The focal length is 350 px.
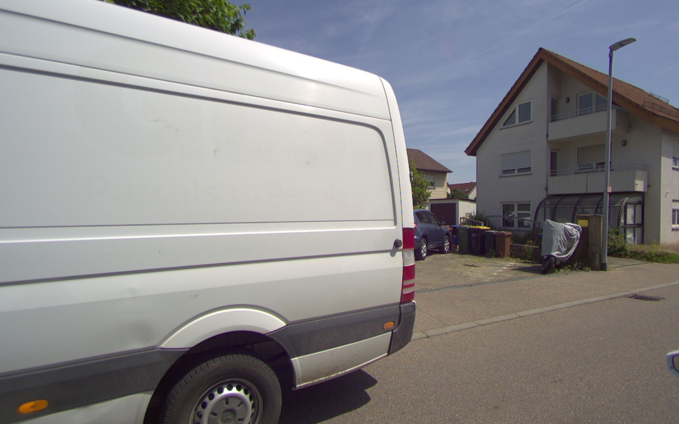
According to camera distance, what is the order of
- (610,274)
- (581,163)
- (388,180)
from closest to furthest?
(388,180) < (610,274) < (581,163)

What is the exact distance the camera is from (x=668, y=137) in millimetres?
16250

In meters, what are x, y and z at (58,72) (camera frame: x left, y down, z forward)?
(1.36, -0.65, 1.73)

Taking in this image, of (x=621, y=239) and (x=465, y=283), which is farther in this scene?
(x=621, y=239)

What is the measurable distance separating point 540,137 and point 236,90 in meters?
20.2

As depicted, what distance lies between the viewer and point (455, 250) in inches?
534

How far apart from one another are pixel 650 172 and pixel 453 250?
10222 mm

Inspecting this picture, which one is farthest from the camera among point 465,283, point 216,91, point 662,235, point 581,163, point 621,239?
point 581,163

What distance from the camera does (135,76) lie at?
1.90 m

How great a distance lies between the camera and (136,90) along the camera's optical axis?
1.90m

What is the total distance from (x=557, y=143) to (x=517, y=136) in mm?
2041

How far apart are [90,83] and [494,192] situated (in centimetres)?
2186

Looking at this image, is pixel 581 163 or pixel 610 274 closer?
pixel 610 274

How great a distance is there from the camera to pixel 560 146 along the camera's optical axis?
1899 centimetres

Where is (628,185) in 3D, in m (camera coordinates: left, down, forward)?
(-12.61, -1.13, 15.25)

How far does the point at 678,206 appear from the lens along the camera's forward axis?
17.1 metres

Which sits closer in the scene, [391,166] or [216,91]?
[216,91]

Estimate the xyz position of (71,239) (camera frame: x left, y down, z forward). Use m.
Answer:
(1.27, 0.13, 1.68)

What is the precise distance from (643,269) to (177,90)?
1290 centimetres

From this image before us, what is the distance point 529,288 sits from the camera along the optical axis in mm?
7212

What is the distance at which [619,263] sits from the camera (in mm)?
11364

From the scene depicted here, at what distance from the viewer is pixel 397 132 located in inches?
109

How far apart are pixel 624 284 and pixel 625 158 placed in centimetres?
1172
